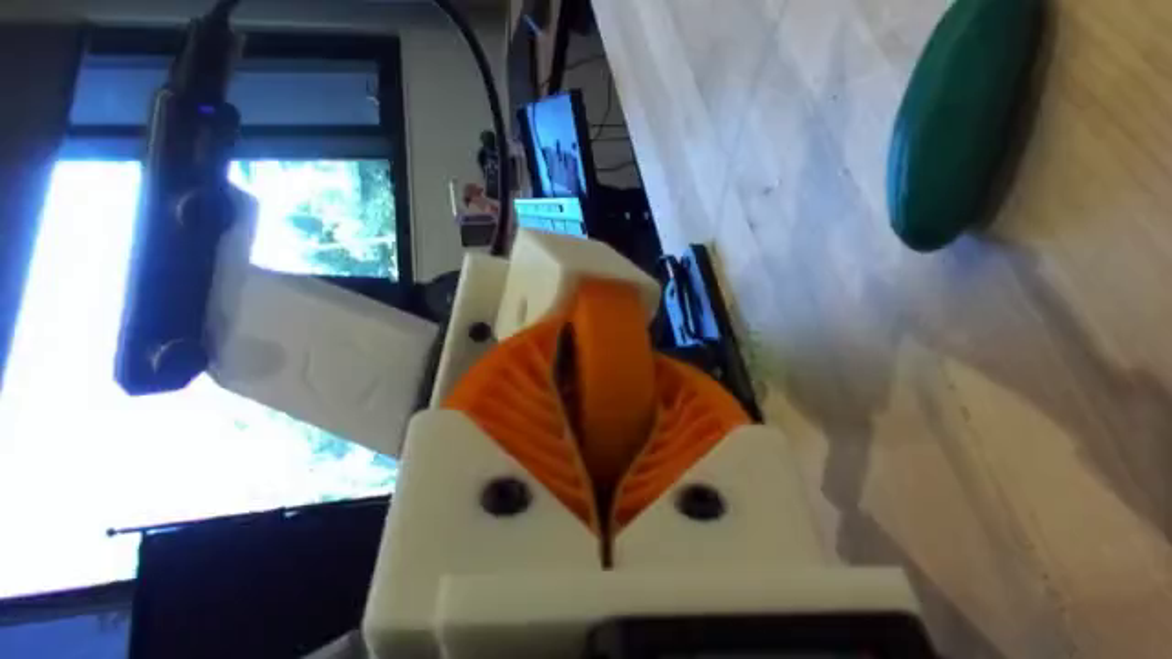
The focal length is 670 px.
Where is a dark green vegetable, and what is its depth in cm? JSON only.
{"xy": [962, 118], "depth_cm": 21.4}
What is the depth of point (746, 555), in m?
0.13
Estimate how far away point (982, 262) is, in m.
0.24
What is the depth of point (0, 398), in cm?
220.0
